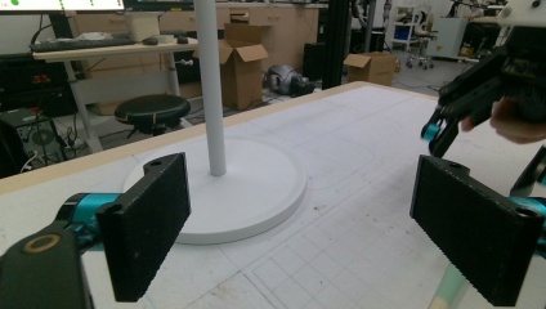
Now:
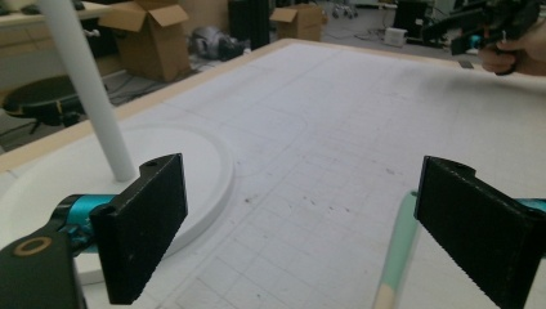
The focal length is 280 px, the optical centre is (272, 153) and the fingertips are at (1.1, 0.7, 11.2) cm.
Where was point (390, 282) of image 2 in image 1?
[444, 297]
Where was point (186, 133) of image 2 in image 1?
[267, 147]
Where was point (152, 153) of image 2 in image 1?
[239, 158]
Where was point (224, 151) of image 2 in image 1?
[299, 166]
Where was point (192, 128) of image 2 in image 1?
[272, 144]
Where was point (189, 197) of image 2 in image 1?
[267, 196]
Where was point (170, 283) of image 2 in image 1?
[249, 257]
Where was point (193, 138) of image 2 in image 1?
[273, 152]
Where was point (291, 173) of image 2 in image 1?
[357, 193]
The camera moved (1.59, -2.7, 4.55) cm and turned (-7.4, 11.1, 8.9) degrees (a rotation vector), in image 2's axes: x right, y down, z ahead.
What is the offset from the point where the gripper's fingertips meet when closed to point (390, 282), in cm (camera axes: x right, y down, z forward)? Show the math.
Same point in image 1: (444, 297)
Lens distortion: small
With the camera's turn undone = (444, 297) rotated by (7.4, -11.1, -8.9) degrees = (385, 223)
Parallax in y = 223 − 282 = -59 px
Pixels from centre = 223 − 153 = 70 px
Depth = (focal length × move down − pixels from centre × move ahead) ÷ parallax = (280 × (-2.7) − 70 × 4.55) ÷ (-59) = (-756 − 318.5) ÷ (-59) = -1074.5 ÷ (-59) = 18.2 cm
Right of the camera = (x − centre x) × depth ÷ focal length = (390 − 272) × 18.2 ÷ 280 = 7.7 cm
Down from the camera = (y − centre y) × depth ÷ focal length = (282 − 153) × 18.2 ÷ 280 = 8.4 cm
From the fingertips = (right, down, depth) − fingertips = (7.7, 8.4, 18.2) − (1.1, 0.7, 11.2) = (6.6, 7.7, 7.0) cm
Between the fingers? no
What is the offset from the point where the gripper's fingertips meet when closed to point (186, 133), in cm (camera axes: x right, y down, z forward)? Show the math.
Same point in image 1: (267, 147)
Lens distortion: small
With the camera's turn undone = (267, 147) rotated by (7.4, -11.1, -8.9) degrees = (208, 115)
Parallax in x = 208 − 186 = 22 px
Pixels from centre = 208 − 272 = -64 px
Depth = (focal length × move right − pixels from centre × move ahead) ÷ parallax = (280 × 1.59 − (-64) × 4.55) ÷ 22 = (445.2 − (-291.2)) ÷ 22 = 736.4 ÷ 22 = 33.5 cm
Right of the camera = (x − centre x) × depth ÷ focal length = (186 − 272) × 33.5 ÷ 280 = -10.3 cm
Down from the camera = (y − centre y) × depth ÷ focal length = (133 − 153) × 33.5 ÷ 280 = -2.4 cm
From the fingertips = (right, down, depth) − fingertips = (-10.3, -2.4, 33.5) − (1.1, 0.7, 11.2) = (-11.4, -3.1, 22.3) cm
Between the fingers? no
